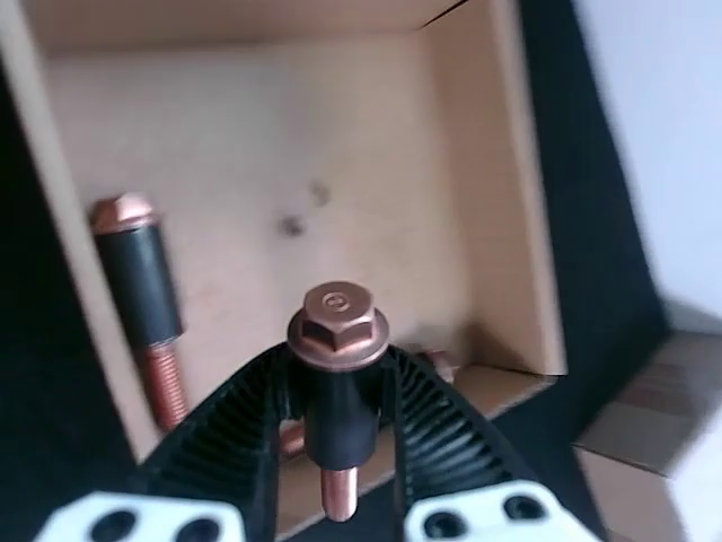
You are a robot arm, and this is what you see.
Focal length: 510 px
Along the camera's viewing axis, the spot at pixel (108, 505) is 7.5 centimetres out.
The depth of the spot at pixel (318, 128) is 21.3 centimetres.
The camera depth at the spot at pixel (211, 224) is 18.9 centimetres.
Straight-line distance, the spot at pixel (161, 370) to the spot at pixel (318, 128): 11.2 centimetres.
Of the spot at pixel (309, 98) and the spot at pixel (617, 421), the camera is closer to the spot at pixel (309, 98).
